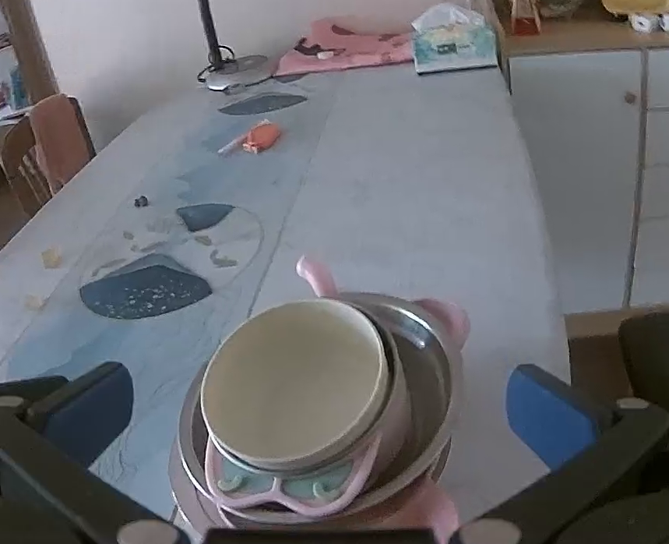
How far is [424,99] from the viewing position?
997 millimetres

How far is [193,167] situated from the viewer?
0.94 m

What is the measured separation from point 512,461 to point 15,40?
3.36m

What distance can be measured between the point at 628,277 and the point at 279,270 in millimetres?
1074

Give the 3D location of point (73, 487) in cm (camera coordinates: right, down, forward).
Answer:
(-3.2, 2.7, 6.4)

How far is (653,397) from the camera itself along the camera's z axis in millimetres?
748

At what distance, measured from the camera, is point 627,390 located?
1.33 m

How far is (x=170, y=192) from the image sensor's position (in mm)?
880

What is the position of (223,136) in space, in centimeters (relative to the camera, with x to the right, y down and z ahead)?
(-20.3, -24.9, 103.5)

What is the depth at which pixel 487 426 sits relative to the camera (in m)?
0.42

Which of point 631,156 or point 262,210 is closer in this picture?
point 262,210

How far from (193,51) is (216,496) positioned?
143.9 cm

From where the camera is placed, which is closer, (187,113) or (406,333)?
(406,333)

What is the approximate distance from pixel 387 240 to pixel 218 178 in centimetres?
35.4

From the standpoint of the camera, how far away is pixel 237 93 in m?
1.24

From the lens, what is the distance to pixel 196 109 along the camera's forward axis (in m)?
1.22

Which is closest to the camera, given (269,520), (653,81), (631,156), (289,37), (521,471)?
(269,520)

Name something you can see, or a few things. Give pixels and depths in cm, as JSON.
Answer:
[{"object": "cream bowl", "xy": [296, 381], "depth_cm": 35.2}, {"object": "steel bowl", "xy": [432, 381], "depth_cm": 36.2}, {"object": "pink bowl", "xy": [292, 486], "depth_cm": 30.9}]
